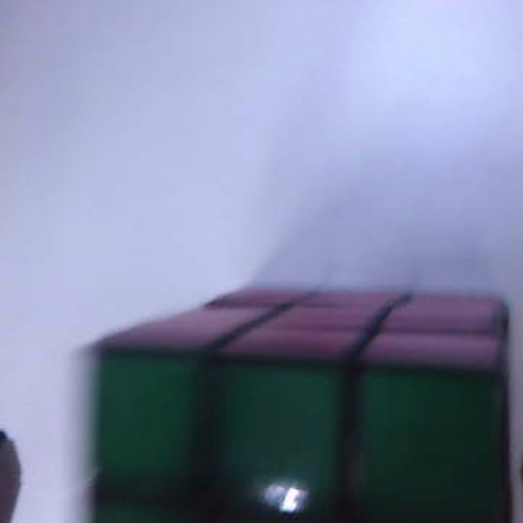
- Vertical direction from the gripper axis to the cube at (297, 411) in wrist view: Up
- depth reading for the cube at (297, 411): 8 cm
